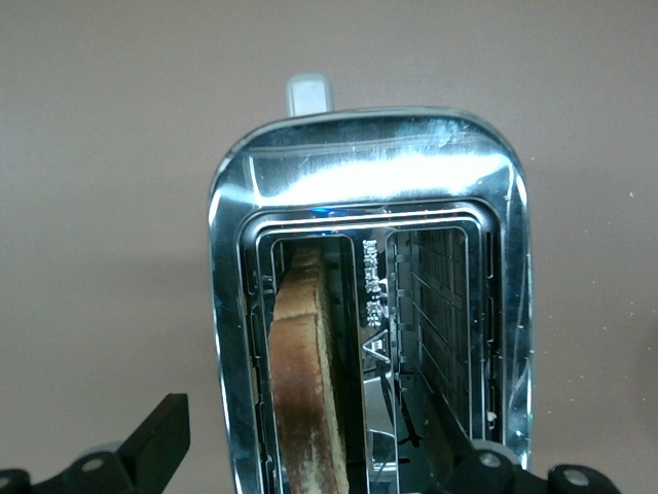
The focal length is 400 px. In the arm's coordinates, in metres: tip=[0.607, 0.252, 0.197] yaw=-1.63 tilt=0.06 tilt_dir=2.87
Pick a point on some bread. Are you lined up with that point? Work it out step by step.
Bread: pixel (302, 359)
Going straight down, the gripper lands at: (307, 401)
Gap right in the image ≈ 0.000 m
Gap up in the image ≈ 0.027 m
Image right, in the arm's axes = (cos(yaw), sin(yaw)) = (cos(-1.63), sin(-1.63)) = (-0.059, -0.998)
Image up, in the arm's axes = (-sin(yaw), cos(yaw)) = (0.998, -0.059)
Move = gap right × image right + gap up × image up = 0.000 × (-0.059, -0.998) + 0.027 × (0.998, -0.059) = (0.027, -0.002) m
New position = tip + move = (0.607, 0.252) + (0.027, -0.002) = (0.634, 0.250) m
Length of the move = √(0.027² + (-0.002)²) = 0.027 m
Lined up (within 0.02 m)? 0.027 ≥ 0.02, so no
